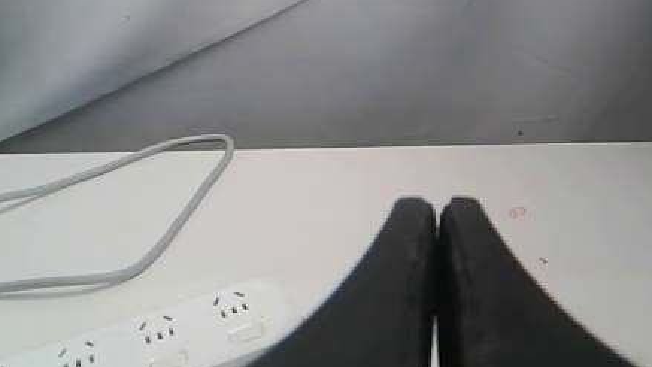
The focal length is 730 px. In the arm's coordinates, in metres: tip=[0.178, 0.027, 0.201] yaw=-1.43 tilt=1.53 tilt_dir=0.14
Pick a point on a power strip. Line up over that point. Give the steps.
Power strip: pixel (114, 361)
Spot straight below the gripper: below the picture
Offset right in the picture ≈ -0.171 m
Offset up in the picture ≈ 0.210 m
Picture right, in the arm's axes = (cos(yaw), sin(yaw)) = (cos(-1.43), sin(-1.43)) = (0.140, -0.990)
Picture up, in the arm's axes = (-sin(yaw), cos(yaw)) = (0.990, 0.140)
Move = offset right × picture right + offset up × picture up = -0.171 × (0.140, -0.990) + 0.210 × (0.990, 0.140) = (0.184, 0.199) m
Target = tip + move = (0.178, 0.027) + (0.184, 0.199) = (0.362, 0.226) m
Distance to move = √(0.184² + 0.199²) = 0.271 m
Already lined up (within 0.02 m)? 0.271 ≥ 0.02, so no
